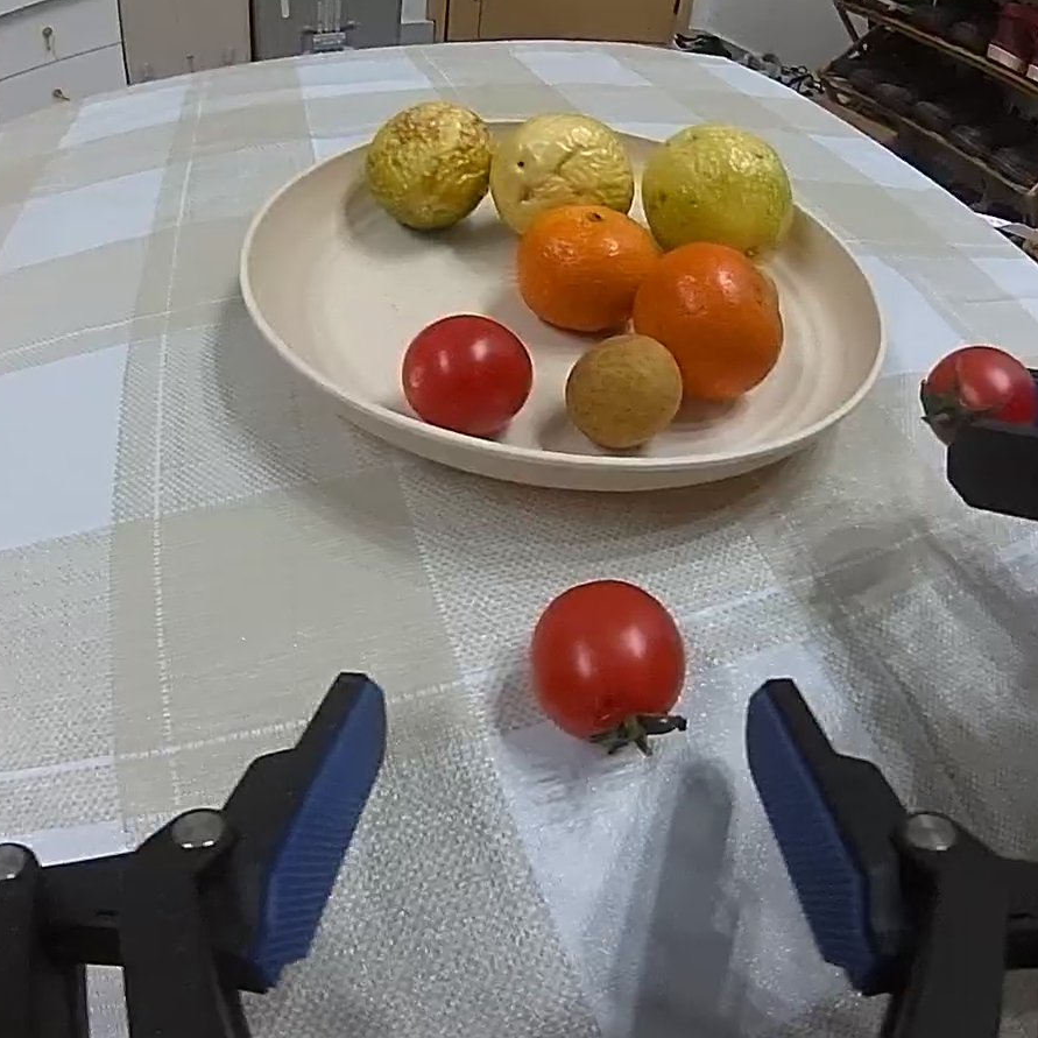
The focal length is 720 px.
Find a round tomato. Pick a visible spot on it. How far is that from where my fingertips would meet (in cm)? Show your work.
Where the fingertips would meet: at (562, 687), depth ≈ 13.1 cm
Round tomato: at (607, 659), depth ≈ 14.3 cm
Forward = object depth - fingertip depth = 14.3 - 13.1 = 1.2 cm
Right of the fingertips ≈ 0.9 cm
Down from the fingertips ≈ -0.2 cm
Distance = sqrt(forward^2 + right^2 + down^2) = sqrt(1.2^2 + 0.9^2 + (-0.2)^2) = 1.5 cm
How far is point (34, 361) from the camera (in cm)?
22.7
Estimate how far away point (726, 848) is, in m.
0.150
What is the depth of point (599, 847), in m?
0.148
